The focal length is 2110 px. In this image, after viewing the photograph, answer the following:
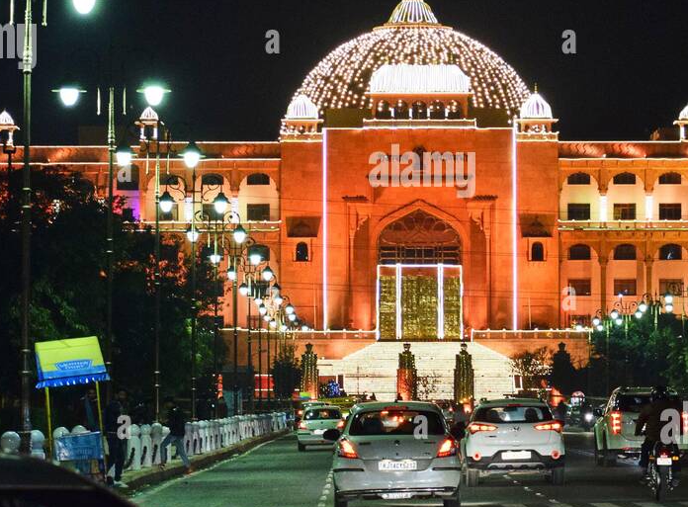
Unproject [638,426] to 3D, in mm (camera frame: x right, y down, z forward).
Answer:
(5173, 3045, 37048)

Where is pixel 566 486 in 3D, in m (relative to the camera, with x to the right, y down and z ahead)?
(4.11, 4.31, 38.92)

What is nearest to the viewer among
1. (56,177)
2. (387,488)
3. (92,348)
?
(387,488)

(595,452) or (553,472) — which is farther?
(595,452)

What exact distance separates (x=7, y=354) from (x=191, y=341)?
34.4 ft

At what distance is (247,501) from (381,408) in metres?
4.01

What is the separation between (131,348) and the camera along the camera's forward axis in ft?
228

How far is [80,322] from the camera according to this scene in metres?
60.6

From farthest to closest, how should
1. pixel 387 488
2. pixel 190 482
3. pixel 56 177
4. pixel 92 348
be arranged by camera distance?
pixel 56 177
pixel 190 482
pixel 92 348
pixel 387 488

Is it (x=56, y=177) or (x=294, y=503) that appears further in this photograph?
(x=56, y=177)

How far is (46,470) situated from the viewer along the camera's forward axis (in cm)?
711

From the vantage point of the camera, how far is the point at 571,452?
61.8 m

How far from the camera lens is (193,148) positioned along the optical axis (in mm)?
49974

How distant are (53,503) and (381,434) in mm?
23594

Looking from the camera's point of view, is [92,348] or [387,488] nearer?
[387,488]

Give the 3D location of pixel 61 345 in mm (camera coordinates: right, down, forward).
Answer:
(-4695, 1529, 35385)

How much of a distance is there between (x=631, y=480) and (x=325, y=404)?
29831 millimetres

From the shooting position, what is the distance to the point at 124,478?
40355 mm

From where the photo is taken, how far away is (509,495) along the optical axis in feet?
117

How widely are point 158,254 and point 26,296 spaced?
2489 cm

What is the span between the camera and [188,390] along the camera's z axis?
79.6 m

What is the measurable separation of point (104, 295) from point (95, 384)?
24.8 m

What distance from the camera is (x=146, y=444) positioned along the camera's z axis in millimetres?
47462
